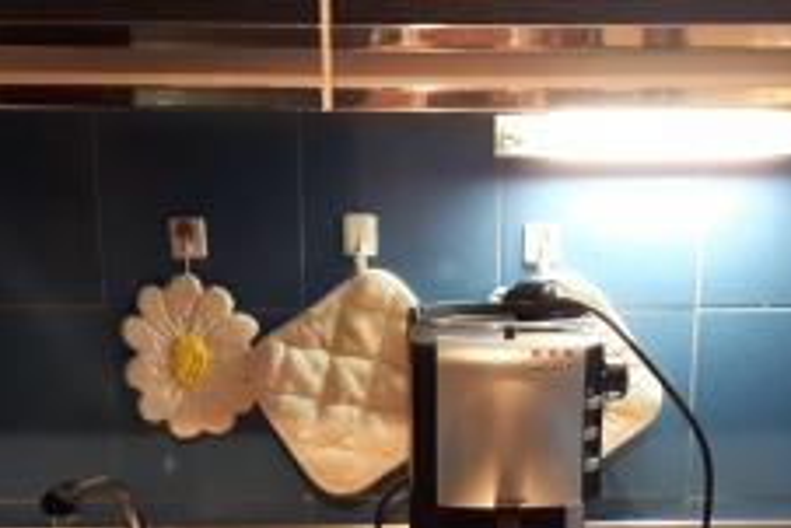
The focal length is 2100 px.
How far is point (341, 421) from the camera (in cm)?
195.1
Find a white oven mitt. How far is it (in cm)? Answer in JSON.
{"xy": [341, 382], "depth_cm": 194.5}
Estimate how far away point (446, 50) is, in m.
1.587
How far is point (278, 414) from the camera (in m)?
1.945
